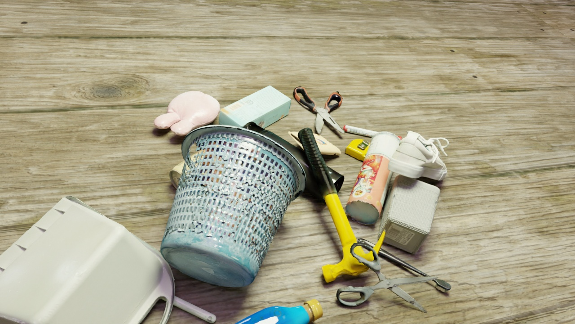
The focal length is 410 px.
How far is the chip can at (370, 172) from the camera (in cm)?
86.2
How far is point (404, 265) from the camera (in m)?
0.749
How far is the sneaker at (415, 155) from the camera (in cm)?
85.9
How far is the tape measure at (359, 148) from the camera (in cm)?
96.5
